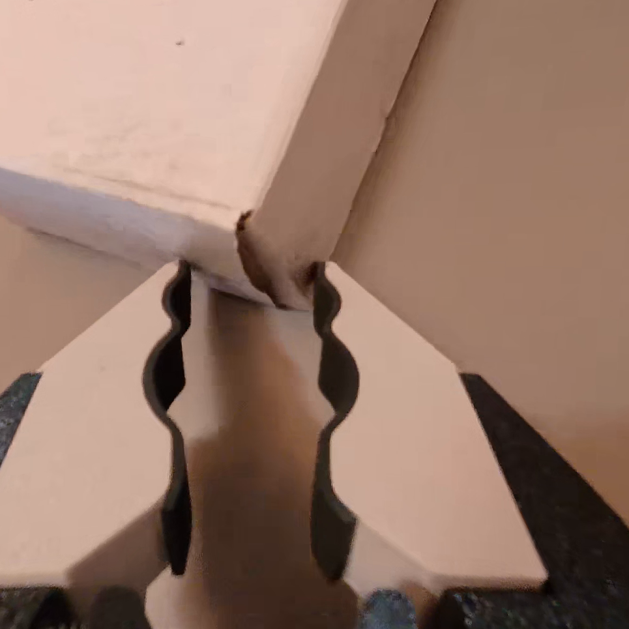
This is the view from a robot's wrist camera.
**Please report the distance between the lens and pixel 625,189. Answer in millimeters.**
157 millimeters

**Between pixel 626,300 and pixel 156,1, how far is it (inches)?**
5.7 inches

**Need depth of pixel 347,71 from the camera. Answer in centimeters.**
13.6 centimeters

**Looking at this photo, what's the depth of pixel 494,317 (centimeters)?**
15.0 centimeters

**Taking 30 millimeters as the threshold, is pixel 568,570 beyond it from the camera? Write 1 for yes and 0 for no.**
1

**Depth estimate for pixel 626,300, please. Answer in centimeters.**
14.7 centimeters

